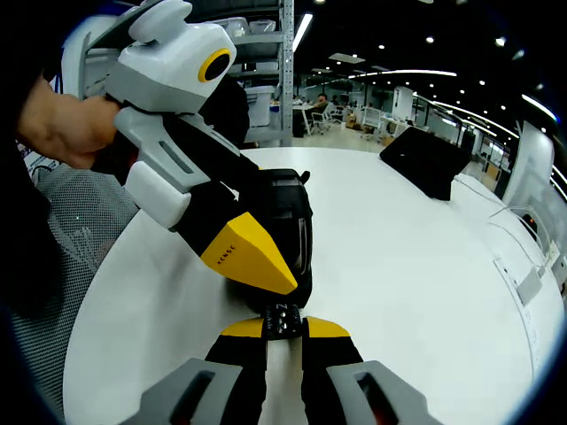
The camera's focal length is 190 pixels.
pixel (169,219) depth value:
66 millimetres
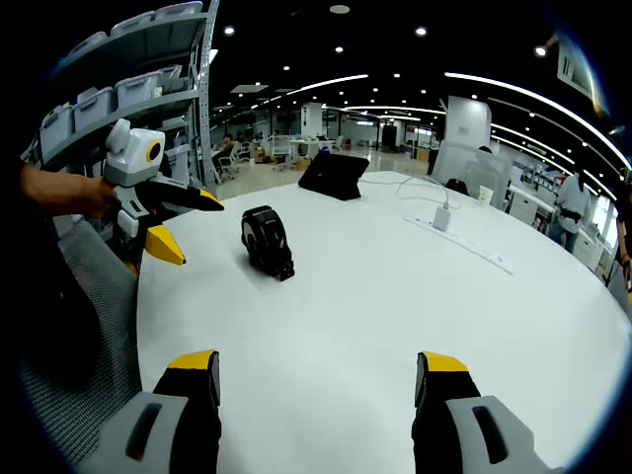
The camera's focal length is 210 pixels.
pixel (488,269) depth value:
311 millimetres
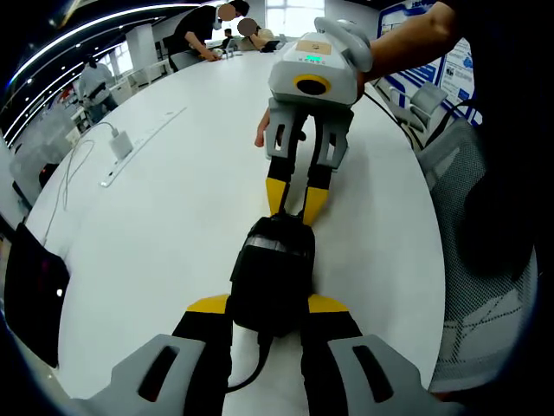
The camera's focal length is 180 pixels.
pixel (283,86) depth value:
122 millimetres
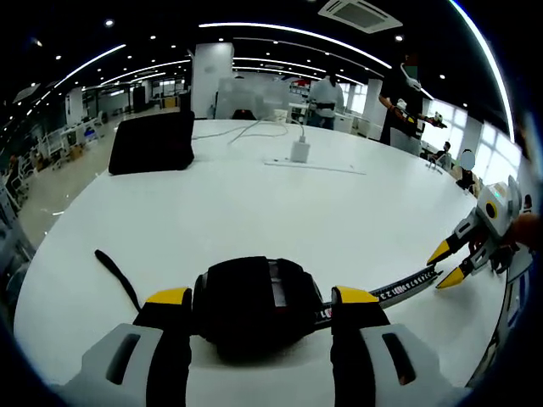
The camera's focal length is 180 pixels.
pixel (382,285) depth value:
181 millimetres
